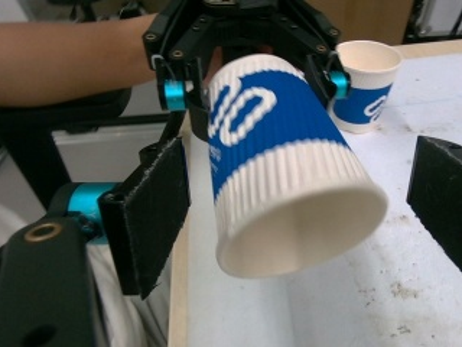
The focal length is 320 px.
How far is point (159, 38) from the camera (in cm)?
17.3
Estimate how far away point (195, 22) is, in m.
0.183
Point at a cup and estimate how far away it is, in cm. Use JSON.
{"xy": [319, 182], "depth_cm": 9.9}
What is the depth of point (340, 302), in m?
0.252
